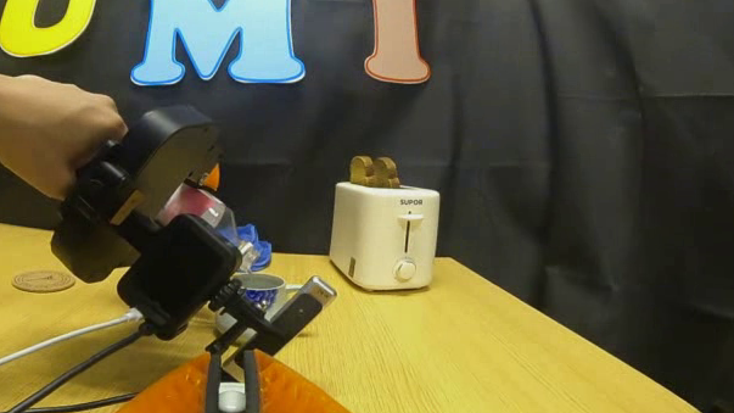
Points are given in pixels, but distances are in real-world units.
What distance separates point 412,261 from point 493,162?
0.396 m

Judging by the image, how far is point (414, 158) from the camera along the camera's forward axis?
2.683ft

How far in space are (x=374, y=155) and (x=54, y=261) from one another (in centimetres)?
64.3

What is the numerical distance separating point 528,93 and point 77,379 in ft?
3.142

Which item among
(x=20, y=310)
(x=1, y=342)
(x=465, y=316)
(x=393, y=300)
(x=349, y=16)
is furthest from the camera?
(x=349, y=16)

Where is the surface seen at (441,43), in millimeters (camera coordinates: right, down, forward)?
(195, -403, 812)

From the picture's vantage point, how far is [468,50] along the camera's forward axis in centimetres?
83.1

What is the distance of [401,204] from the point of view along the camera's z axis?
554mm

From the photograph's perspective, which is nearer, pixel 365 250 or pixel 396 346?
pixel 396 346

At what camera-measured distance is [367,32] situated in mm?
762

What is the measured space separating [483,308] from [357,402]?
0.299 m

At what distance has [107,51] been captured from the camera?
0.612 meters

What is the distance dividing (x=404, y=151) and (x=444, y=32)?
33.5 cm

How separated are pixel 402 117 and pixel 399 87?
0.073m

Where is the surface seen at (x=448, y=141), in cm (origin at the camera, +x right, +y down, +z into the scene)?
(18.5, -15.3, 83.6)

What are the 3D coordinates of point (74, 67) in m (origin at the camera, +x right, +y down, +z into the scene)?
(-0.585, -0.338, 0.593)

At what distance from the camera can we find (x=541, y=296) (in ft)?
2.520

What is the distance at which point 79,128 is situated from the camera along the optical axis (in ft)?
0.584

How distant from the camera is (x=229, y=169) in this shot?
0.716m

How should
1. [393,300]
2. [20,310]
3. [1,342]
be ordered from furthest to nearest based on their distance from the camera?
[393,300] > [20,310] > [1,342]

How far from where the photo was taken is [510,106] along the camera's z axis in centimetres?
83.2

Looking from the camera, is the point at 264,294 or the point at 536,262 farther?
the point at 536,262
